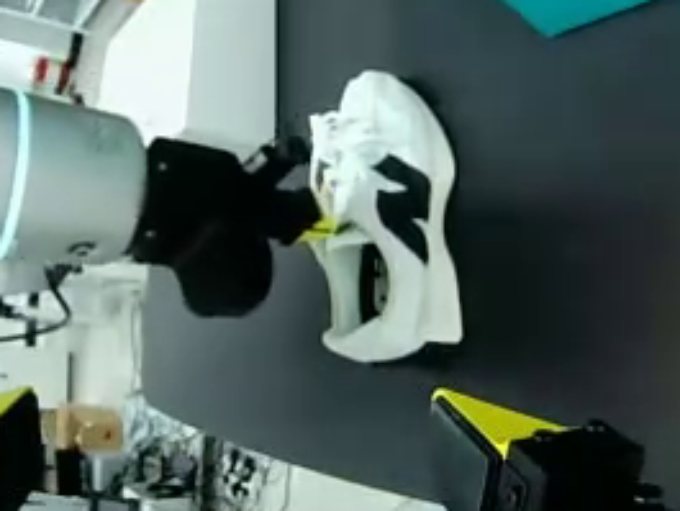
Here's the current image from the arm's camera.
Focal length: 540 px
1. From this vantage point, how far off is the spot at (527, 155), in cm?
45.1 centimeters
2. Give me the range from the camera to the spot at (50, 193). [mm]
248 millimeters
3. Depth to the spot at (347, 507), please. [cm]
154.8 centimeters
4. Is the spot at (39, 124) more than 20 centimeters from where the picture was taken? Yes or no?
yes
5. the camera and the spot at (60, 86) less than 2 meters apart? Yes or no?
no
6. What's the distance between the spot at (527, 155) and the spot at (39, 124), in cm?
38.1 centimeters
